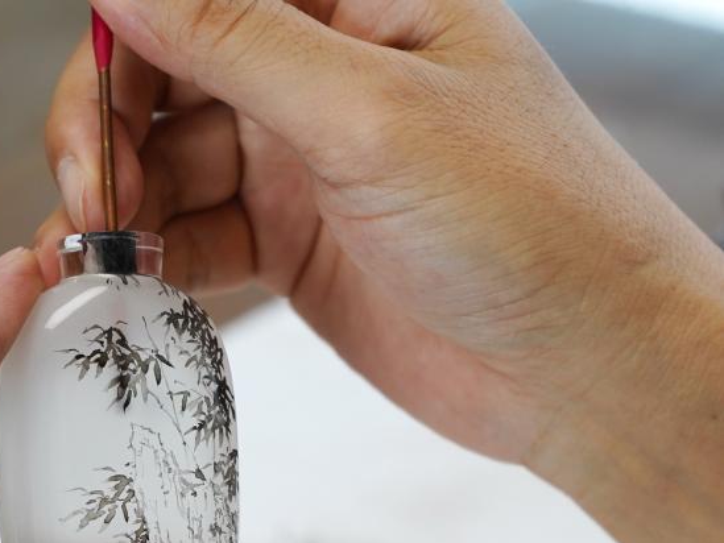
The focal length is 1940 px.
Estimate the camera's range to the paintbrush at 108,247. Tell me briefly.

Looking through the camera, the paintbrush at 108,247 is about 0.370 m away.

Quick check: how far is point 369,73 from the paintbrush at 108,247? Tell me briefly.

From point 369,73 to the paintbrush at 108,247 it is 0.061 m.

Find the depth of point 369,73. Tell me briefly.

Looking through the camera, point 369,73 is about 0.375 m away.

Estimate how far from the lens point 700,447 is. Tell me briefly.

From the viewpoint of this photo, point 700,447 is 0.409 m away.

